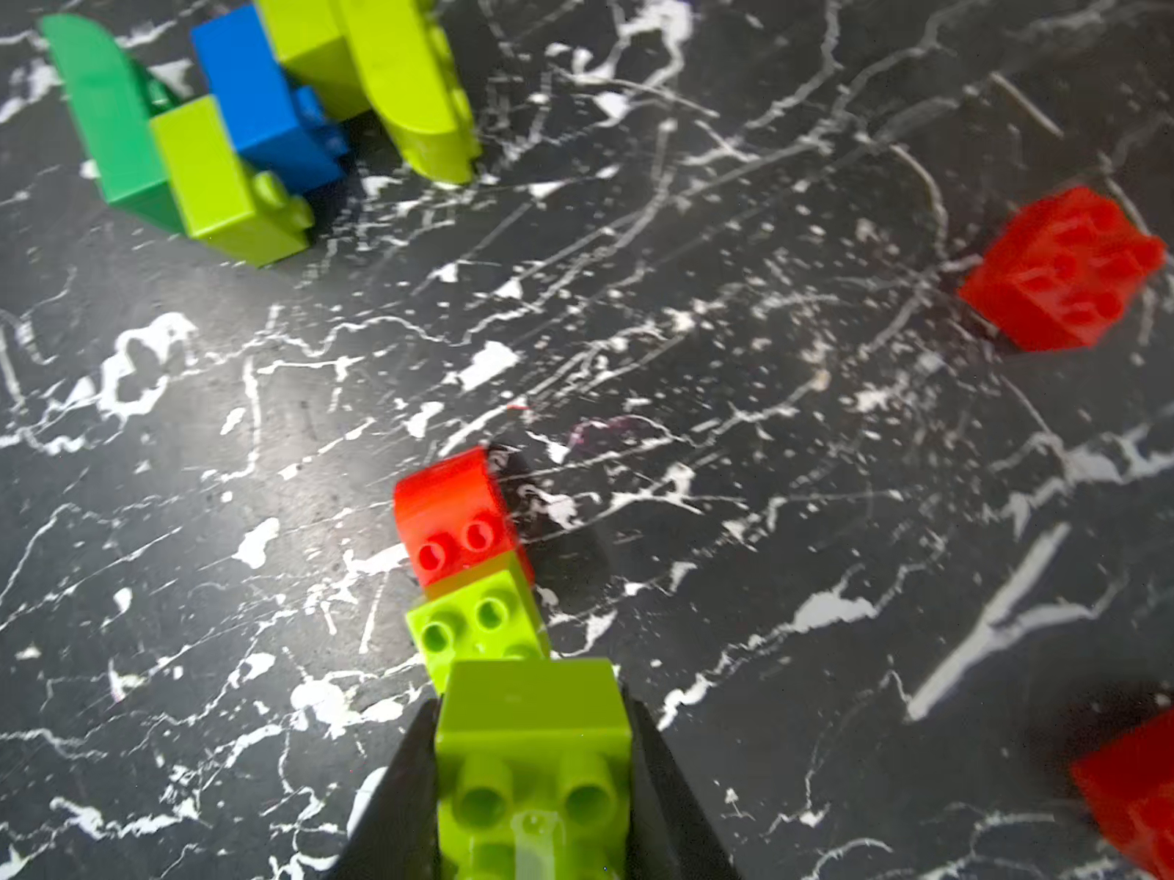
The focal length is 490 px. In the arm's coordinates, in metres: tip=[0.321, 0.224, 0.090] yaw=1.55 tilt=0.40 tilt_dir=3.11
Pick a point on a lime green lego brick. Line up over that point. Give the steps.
Lime green lego brick: pixel (535, 731)
Spot straight below the gripper: (542, 728)
Offset right in the picture ≈ -0.001 m
Offset up in the picture ≈ 0.010 m
Picture right, in the arm's axes = (cos(yaw), sin(yaw)) = (cos(1.55), sin(1.55)) = (0.021, 1.000)
Picture up, in the arm's axes = (-sin(yaw), cos(yaw)) = (-1.000, 0.021)
Move = offset right × picture right + offset up × picture up = -0.001 × (0.021, 1.000) + 0.010 × (-1.000, 0.021) = (-0.010, -0.001) m
Goal = tip + move = (0.321, 0.224) + (-0.010, -0.001) = (0.311, 0.223) m
Distance to move = √((-0.010)² + (-0.001)²) = 0.010 m
Lined up to begin with (within 0.02 m)? 0.010 < 0.02, so yes
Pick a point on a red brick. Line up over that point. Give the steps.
Red brick: pixel (456, 518)
Spot straight below the gripper: (542, 728)
Offset right in the picture ≈ -0.027 m
Offset up in the picture ≈ 0.026 m
Picture right, in the arm's axes = (cos(yaw), sin(yaw)) = (cos(1.55), sin(1.55)) = (0.021, 1.000)
Picture up, in the arm's axes = (-sin(yaw), cos(yaw)) = (-1.000, 0.021)
Move = offset right × picture right + offset up × picture up = -0.027 × (0.021, 1.000) + 0.026 × (-1.000, 0.021) = (-0.027, -0.026) m
Goal = tip + move = (0.321, 0.224) + (-0.027, -0.026) = (0.294, 0.198) m
Distance to move = √((-0.027)² + (-0.026)²) = 0.037 m
Lined up to begin with (within 0.02 m)? 0.037 ≥ 0.02, so no
